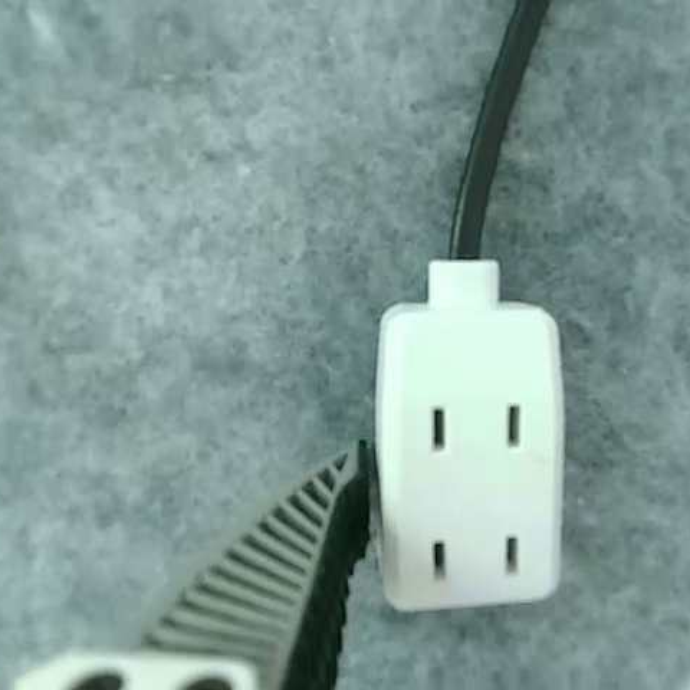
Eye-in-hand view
true width of the white outlet socket:
2.9 cm.
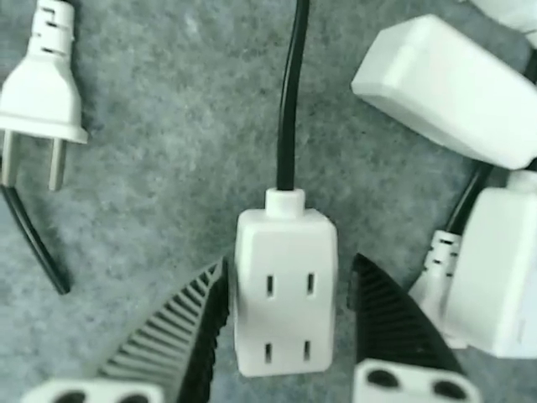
true width of the white two-outlet socket:
2.9 cm.
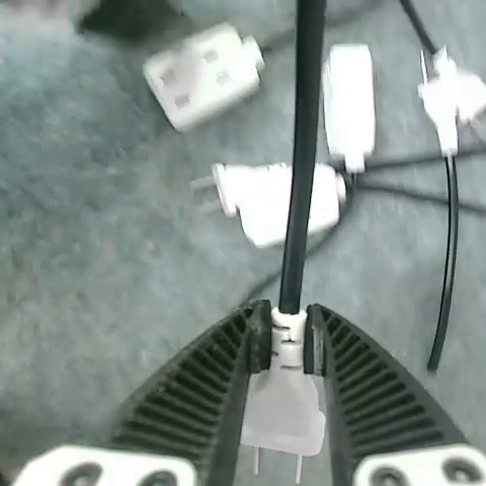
true width of the blocky outlet socket:
4.2 cm.
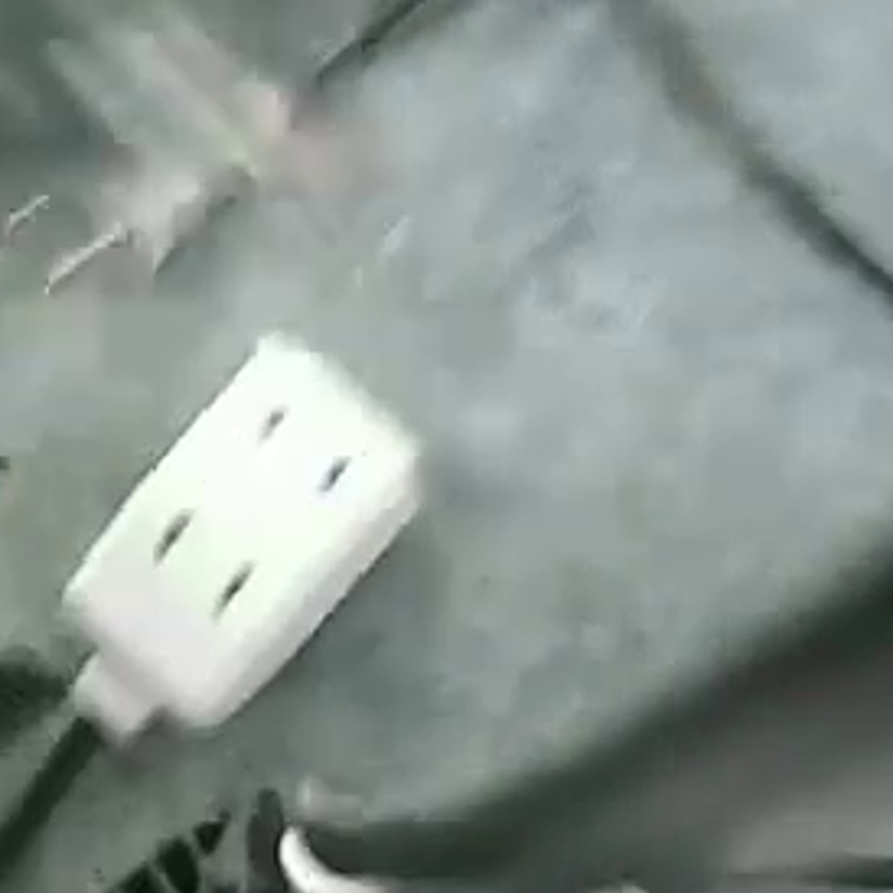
true width of the socket:
3.4 cm.
